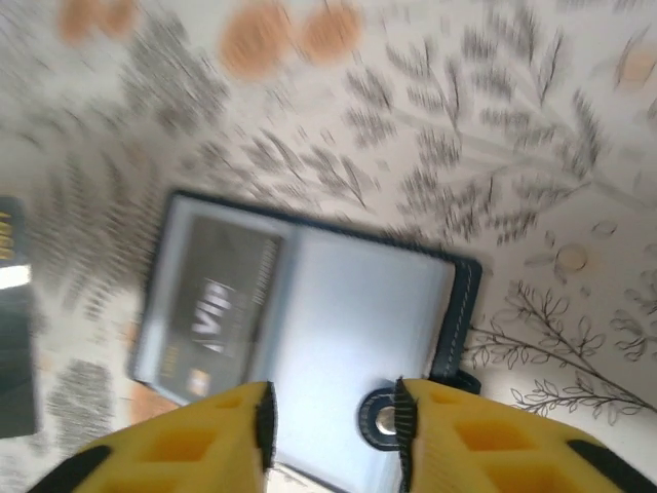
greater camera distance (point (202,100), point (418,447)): Point (202,100)
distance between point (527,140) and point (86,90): 10.0 in
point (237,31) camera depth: 8.0 in
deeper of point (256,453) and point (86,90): Point (86,90)
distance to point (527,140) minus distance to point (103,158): -3.6 in
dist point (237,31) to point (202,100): 1.5 in
